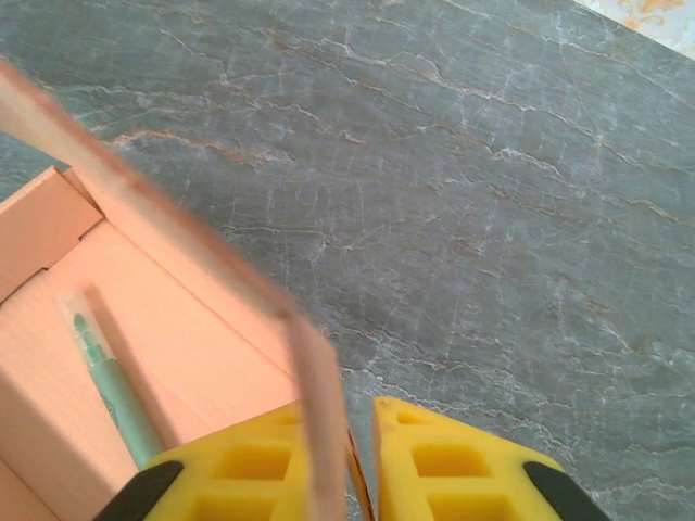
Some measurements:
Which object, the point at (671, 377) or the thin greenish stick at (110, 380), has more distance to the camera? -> Farther: the point at (671, 377)
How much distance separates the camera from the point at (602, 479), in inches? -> It's 7.5 in away.
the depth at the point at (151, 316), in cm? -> The depth is 19.9 cm.
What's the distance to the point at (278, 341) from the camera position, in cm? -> Depth: 19.3 cm.
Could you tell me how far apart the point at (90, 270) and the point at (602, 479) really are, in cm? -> I get 25.8 cm.
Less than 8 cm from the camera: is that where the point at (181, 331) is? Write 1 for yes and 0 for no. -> 0
